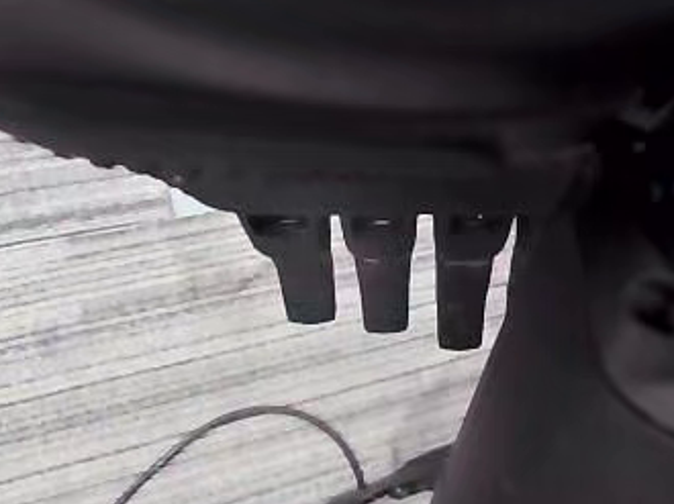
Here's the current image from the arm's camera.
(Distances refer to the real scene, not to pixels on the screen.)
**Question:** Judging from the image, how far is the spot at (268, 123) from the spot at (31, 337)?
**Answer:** 63.9 centimeters

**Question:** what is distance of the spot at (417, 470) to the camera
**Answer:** 60.6 centimeters

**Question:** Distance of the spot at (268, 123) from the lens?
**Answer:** 5.4 centimeters

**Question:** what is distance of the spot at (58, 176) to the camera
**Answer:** 66.1 centimeters

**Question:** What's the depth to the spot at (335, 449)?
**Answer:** 60.9 centimeters

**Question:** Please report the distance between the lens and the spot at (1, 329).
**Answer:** 62.5 centimeters

